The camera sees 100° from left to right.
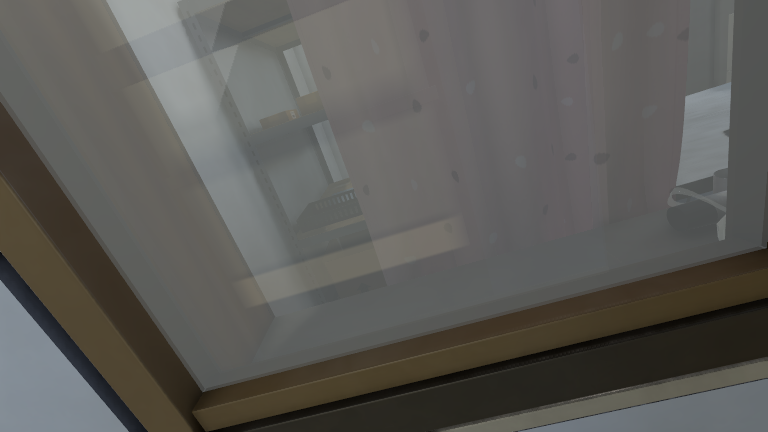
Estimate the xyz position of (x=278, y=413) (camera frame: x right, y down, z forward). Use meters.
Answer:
(-0.095, 0.177, 0.290)

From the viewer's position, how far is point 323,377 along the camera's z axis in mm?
277

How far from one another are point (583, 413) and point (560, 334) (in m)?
0.080

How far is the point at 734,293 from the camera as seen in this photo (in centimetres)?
24.2

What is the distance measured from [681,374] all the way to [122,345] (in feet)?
1.464

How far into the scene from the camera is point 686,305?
246 mm

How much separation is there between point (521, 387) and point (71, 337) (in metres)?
0.361

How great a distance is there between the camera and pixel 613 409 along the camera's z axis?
271mm

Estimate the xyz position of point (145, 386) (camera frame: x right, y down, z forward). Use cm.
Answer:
(-19.9, 14.2, 26.9)

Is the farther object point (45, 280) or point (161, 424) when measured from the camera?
point (161, 424)

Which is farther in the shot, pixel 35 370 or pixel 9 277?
pixel 35 370

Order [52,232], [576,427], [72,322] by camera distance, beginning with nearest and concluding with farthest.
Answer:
[52,232], [72,322], [576,427]

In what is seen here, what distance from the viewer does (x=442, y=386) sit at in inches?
10.49

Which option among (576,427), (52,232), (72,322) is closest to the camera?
(52,232)

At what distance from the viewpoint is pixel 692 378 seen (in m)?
0.259

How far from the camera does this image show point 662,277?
25.8 cm

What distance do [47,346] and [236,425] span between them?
16.2cm

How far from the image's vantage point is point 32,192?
8.72 inches

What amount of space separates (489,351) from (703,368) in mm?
169

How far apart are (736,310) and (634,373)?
0.283ft

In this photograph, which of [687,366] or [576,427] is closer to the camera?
[687,366]

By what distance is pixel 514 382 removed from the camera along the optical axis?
264 mm

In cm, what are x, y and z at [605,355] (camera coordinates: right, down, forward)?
(17.4, 11.0, 25.4)
